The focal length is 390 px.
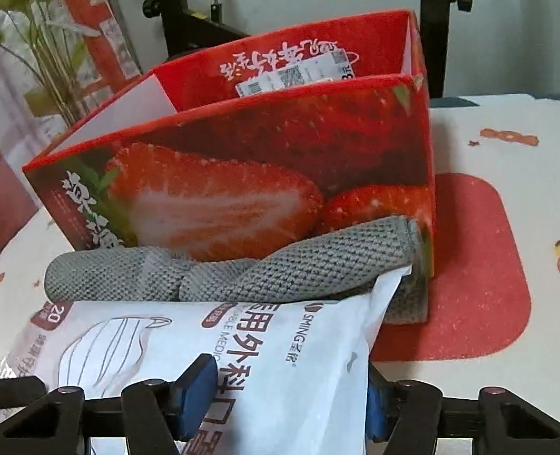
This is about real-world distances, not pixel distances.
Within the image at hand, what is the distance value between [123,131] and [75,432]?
0.201 metres

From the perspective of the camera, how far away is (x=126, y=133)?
22.5 cm

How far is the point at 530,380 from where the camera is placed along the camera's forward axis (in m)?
0.157

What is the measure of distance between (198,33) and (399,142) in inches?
32.56

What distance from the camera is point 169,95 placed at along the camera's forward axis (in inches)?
18.01

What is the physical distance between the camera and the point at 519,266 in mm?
215

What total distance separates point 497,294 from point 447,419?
0.155 m

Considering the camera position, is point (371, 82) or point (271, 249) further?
point (271, 249)

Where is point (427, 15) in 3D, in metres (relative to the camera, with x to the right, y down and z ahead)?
(0.297, -0.444, 0.683)

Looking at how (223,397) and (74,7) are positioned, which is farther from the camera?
(74,7)

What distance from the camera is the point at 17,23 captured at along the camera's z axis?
508 millimetres

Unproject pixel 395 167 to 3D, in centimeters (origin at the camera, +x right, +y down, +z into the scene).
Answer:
(5.7, -3.1, 19.0)

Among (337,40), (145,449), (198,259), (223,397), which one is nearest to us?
(145,449)

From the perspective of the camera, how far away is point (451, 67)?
99.0 centimetres

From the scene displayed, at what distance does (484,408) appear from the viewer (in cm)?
7.3

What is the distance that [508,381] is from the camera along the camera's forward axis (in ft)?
0.531

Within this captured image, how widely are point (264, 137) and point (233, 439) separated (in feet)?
0.474

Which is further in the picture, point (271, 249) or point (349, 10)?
point (349, 10)

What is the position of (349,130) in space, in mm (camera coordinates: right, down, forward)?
(33, -47, 185)

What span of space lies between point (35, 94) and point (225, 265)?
0.567 m

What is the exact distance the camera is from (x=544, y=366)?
159mm

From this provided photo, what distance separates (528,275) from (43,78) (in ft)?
2.461

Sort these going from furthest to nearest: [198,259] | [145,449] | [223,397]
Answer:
1. [198,259]
2. [223,397]
3. [145,449]
